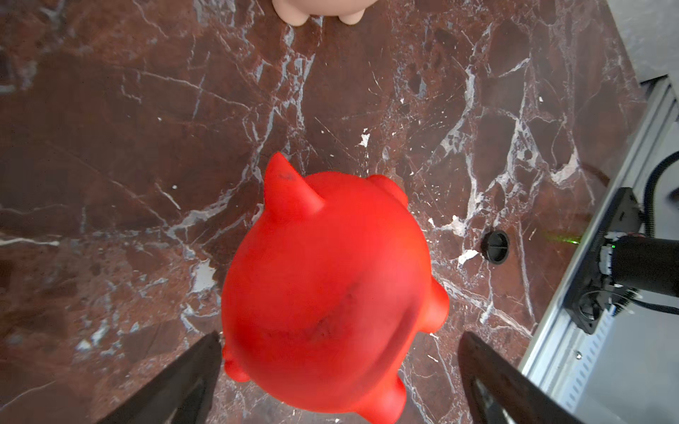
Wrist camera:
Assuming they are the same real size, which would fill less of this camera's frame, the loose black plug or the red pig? the loose black plug
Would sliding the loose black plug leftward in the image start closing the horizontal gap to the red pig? yes
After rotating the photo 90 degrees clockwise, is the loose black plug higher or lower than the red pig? lower
